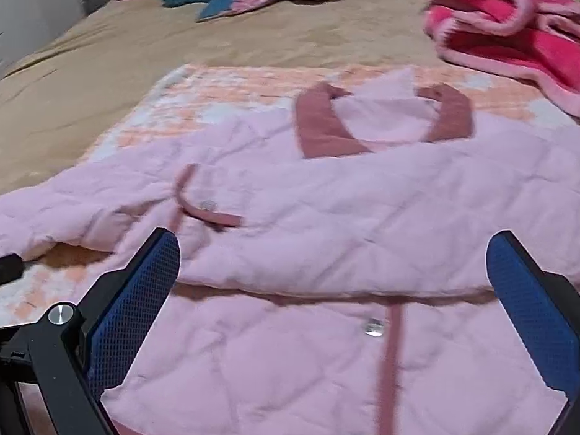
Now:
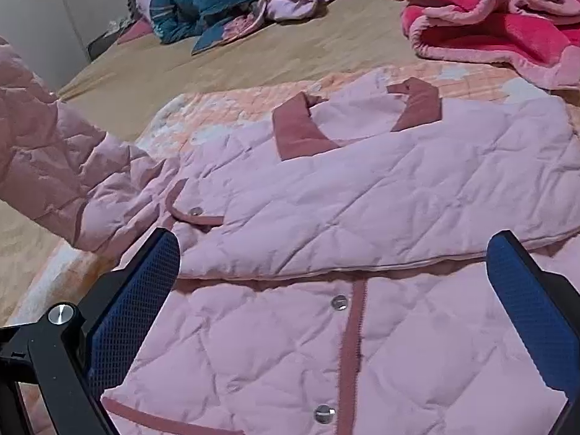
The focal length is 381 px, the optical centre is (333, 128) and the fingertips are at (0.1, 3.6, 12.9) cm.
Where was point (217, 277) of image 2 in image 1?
[234, 288]
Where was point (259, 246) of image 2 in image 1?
[287, 259]
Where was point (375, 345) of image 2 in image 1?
[412, 376]
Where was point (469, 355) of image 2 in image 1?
[507, 391]
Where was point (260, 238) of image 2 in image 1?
[288, 249]
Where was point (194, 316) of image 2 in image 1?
[207, 330]
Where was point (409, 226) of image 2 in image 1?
[452, 252]
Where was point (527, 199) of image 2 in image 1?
[568, 235]
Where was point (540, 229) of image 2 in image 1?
[577, 267]
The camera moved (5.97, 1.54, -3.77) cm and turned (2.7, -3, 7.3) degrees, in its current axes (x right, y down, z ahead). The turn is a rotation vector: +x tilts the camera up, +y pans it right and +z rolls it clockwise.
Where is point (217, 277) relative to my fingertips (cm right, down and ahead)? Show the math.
In image 1: (234, 288)
Lens distortion: too large to triangulate
Estimated depth ≈ 32.7 cm
Right of the camera ≈ -10.9 cm
Down from the camera ≈ 14.1 cm
Offset = (right, down, depth) − fingertips = (-10.9, 14.1, 32.7) − (0.1, 3.6, 12.9) = (-11.0, 10.5, 19.8) cm
Would the fingertips close on that exact spot? no
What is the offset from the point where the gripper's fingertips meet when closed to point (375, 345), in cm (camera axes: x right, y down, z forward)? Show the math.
In image 1: (412, 376)
Lens distortion: too large to triangulate
Estimated depth ≈ 24.8 cm
Right of the camera ≈ 3.1 cm
Down from the camera ≈ 16.1 cm
Offset = (right, down, depth) − fingertips = (3.1, 16.1, 24.8) − (0.1, 3.6, 12.9) = (3.0, 12.5, 11.9) cm
Would the fingertips close on that exact spot? no
